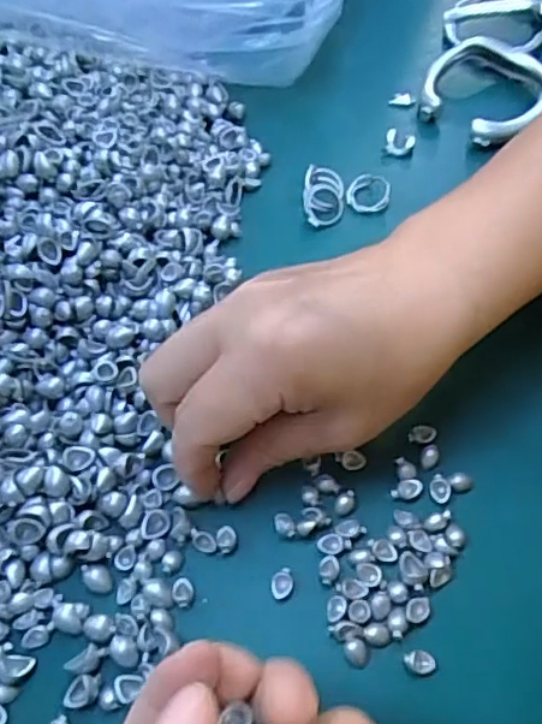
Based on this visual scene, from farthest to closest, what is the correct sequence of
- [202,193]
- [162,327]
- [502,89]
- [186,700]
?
1. [502,89]
2. [202,193]
3. [162,327]
4. [186,700]

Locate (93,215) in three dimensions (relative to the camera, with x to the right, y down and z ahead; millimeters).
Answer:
(-84, -68, 321)

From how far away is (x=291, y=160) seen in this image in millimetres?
371

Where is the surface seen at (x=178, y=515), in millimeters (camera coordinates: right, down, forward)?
(-36, 60, 258)

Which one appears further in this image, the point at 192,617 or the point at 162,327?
the point at 162,327

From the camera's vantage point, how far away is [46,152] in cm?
32.8

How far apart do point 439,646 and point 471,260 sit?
0.134m

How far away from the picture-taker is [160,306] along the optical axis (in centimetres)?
30.3

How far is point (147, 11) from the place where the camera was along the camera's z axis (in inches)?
14.08

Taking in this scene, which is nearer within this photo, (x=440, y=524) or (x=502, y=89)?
(x=440, y=524)

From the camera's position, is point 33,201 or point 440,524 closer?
point 440,524

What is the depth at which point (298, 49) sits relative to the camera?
390 mm

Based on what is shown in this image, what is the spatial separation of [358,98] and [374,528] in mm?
260

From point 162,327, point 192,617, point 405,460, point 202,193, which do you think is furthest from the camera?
point 202,193

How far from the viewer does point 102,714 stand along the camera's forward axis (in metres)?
0.225

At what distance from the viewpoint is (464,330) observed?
0.238 m

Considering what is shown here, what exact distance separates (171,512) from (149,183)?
168mm

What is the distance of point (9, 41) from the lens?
35.8cm

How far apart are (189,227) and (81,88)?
9.7 centimetres

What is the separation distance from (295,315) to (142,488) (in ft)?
0.332

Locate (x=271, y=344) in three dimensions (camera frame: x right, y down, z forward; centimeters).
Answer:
(0.0, -0.5, 21.1)

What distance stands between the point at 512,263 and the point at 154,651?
18.5cm

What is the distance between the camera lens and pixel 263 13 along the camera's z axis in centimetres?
36.5
